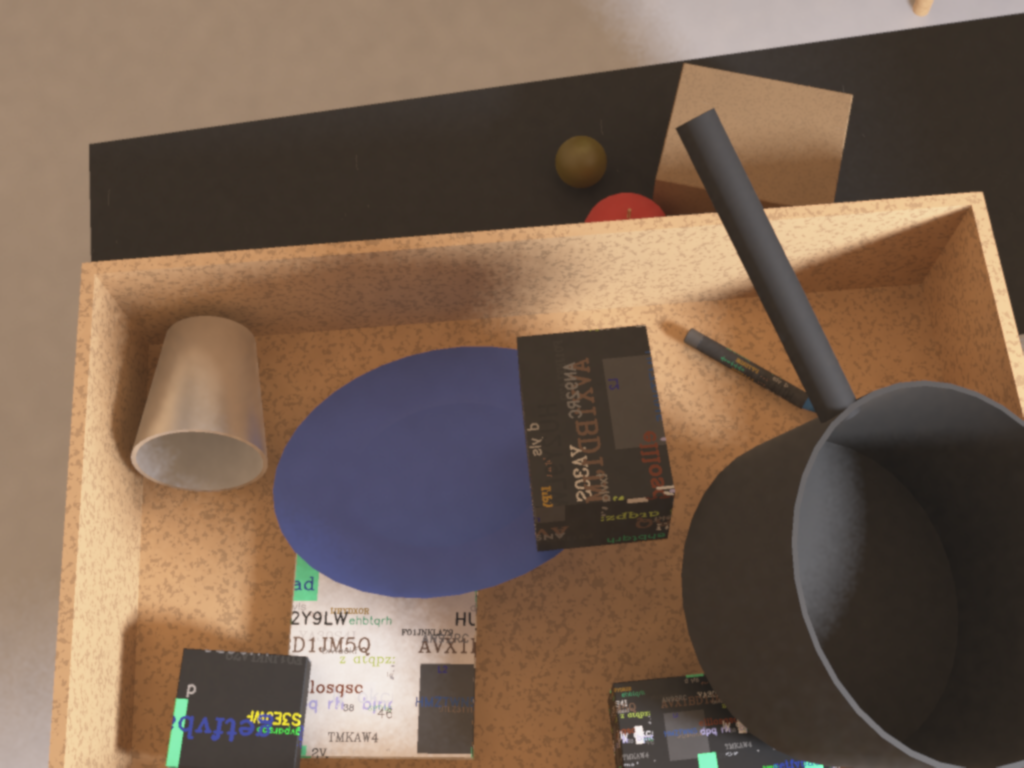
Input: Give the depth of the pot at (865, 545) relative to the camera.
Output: about 73.9 cm
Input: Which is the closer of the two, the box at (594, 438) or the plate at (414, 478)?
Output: the box
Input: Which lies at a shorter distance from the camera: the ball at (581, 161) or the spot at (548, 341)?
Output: the spot at (548, 341)
